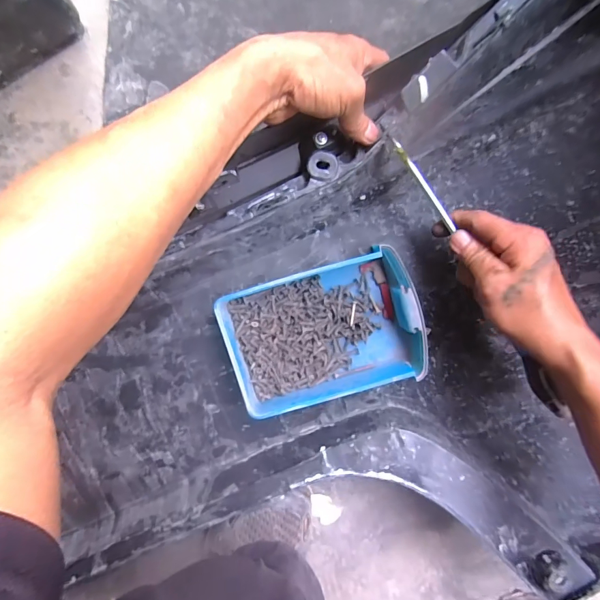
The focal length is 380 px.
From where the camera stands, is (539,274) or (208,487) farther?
(208,487)

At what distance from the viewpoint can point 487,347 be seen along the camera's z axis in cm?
41.8

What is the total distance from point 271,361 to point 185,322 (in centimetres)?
10.5

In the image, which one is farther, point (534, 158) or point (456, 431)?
point (456, 431)

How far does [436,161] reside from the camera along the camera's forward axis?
0.372 meters

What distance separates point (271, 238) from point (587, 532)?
447 mm

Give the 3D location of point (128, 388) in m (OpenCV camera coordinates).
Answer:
(-0.185, 0.096, 0.412)

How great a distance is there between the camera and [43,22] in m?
0.334

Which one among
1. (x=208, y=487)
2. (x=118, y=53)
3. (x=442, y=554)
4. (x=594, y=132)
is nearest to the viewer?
(x=594, y=132)

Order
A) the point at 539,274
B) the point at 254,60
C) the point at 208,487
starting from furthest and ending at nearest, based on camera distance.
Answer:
the point at 208,487 → the point at 539,274 → the point at 254,60

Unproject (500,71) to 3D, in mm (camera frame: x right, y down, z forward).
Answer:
(181, -206, 344)

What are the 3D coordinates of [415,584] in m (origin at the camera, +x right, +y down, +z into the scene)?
(0.152, 0.375, 0.503)

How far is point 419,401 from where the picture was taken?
0.437 meters

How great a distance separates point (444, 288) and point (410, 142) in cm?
15.1

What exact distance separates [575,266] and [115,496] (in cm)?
55.4

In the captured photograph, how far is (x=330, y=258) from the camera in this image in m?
0.409

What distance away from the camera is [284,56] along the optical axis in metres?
0.257

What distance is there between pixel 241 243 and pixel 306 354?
133 mm

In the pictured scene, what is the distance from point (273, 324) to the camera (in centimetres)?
40.2

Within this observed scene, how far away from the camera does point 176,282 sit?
0.404 meters

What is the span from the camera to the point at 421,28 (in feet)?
1.309

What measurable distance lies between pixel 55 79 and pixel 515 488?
0.640 meters

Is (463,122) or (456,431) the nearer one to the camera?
(463,122)
